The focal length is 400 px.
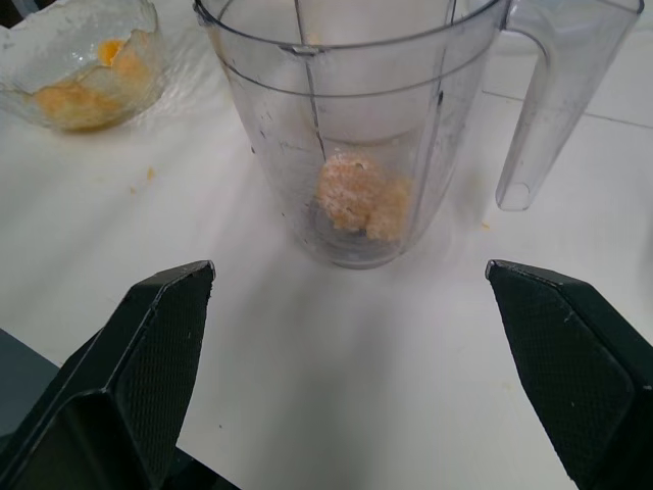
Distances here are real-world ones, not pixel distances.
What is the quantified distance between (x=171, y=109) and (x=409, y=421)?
1.201 feet

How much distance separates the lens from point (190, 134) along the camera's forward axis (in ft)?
1.27

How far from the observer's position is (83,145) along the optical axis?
400mm

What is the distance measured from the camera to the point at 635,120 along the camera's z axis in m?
0.32

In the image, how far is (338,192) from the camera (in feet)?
0.71

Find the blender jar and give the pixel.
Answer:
(357,121)

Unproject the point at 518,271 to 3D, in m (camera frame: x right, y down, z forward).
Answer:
(0.043, 0.006, 0.088)

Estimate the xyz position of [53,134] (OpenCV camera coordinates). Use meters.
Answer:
(-0.279, -0.115, 0.416)

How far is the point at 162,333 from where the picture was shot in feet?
0.23

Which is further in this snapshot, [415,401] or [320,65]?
[415,401]

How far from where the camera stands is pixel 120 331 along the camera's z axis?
2.53 inches

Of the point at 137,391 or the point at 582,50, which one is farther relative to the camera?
the point at 582,50

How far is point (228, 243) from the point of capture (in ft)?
1.02

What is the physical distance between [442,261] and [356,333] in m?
0.08

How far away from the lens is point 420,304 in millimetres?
260

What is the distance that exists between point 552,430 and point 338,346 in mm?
182

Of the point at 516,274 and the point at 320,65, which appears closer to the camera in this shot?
the point at 516,274
